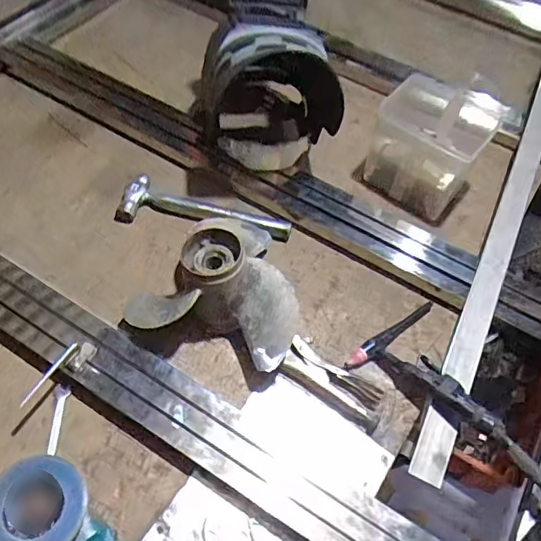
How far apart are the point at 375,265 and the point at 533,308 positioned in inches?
8.94

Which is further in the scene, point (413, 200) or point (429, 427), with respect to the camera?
point (413, 200)

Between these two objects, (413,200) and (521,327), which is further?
(413,200)

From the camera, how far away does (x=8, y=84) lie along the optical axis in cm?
86.4

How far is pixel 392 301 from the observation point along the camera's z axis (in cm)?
74.1

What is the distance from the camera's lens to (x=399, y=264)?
2.438 feet

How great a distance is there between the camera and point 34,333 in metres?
0.637

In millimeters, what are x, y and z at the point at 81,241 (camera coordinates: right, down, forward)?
(-280, -44, 747)

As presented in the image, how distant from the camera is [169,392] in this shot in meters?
0.617

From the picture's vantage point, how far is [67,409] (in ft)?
2.047

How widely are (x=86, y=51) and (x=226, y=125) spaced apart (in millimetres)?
464

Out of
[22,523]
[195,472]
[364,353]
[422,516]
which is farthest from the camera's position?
[422,516]

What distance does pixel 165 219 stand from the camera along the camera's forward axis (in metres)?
0.760

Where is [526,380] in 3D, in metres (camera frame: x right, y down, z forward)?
(0.735, 0.316, 1.452)

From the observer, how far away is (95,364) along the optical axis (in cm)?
62.5

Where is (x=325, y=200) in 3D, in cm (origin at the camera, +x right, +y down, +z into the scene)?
(8.4, -10.7, 76.8)

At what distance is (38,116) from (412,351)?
699 millimetres

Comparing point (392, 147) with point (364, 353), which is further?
point (392, 147)

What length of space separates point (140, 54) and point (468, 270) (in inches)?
29.54

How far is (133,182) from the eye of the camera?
30.56 inches

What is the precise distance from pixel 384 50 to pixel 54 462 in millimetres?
904

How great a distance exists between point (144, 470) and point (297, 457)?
0.593ft

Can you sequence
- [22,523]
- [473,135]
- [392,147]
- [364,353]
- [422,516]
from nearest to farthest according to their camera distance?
[22,523] < [364,353] < [392,147] < [473,135] < [422,516]
